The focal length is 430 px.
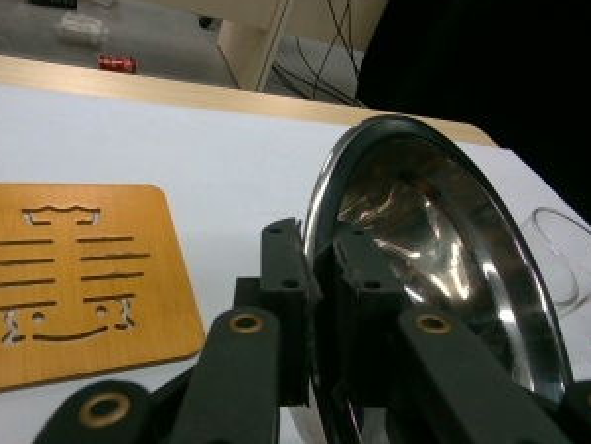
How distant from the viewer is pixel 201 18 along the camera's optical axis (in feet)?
7.67

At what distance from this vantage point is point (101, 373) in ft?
0.70

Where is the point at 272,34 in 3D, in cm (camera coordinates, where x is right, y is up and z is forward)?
(-9.3, 75.2, 171.7)

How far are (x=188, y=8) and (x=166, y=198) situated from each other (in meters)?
1.47

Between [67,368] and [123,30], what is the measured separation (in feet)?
7.01

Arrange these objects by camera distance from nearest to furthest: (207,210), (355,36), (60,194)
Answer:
(60,194) → (207,210) → (355,36)

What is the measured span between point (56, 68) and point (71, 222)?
242 mm

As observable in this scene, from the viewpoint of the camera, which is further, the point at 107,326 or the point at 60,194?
the point at 60,194

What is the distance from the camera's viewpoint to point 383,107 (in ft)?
5.76

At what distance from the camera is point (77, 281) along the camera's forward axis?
0.787 feet

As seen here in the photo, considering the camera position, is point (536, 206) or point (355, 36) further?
point (355, 36)

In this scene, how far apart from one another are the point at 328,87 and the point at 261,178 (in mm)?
2046

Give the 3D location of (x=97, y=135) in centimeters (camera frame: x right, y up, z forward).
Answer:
(-16.2, 7.1, 34.1)

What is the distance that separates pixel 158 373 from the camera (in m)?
0.22

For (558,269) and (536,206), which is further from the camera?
(536,206)

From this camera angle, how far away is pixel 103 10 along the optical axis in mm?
2042

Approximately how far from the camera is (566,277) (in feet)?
0.94

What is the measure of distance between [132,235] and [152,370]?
9.4cm

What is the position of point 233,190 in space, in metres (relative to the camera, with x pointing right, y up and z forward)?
(-0.052, 0.026, 0.355)

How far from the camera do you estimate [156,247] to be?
279 millimetres

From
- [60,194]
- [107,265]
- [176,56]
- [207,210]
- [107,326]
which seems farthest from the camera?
[176,56]

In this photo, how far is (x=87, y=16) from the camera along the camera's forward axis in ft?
6.06

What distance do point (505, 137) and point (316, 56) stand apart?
4.528 ft
